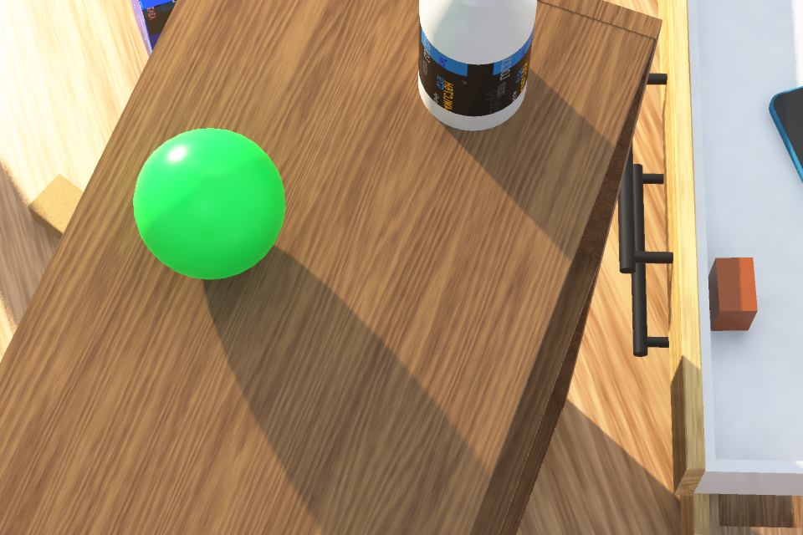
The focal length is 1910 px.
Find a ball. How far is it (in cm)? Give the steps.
Location: (209, 203)
Opposite edges: (185, 132), (233, 275)
Apparent size = √((233 − 185)² + (275 − 132)²) = 151 px
Actual size ≈ 6.6 cm
Depth = focal length × actual size ÷ apparent size = 1910 × 6.6 ÷ 151 = 83.5 cm
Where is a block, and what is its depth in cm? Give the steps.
Location: (732, 294)
Opposite edges: (733, 257), (733, 330)
Apparent size = 330 − 257 = 73 px
Actual size ≈ 5.0 cm
Depth = focal length × actual size ÷ apparent size = 1910 × 5.0 ÷ 73 = 130.8 cm
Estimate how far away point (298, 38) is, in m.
0.915
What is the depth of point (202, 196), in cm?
81.1
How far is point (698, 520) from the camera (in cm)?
133.3
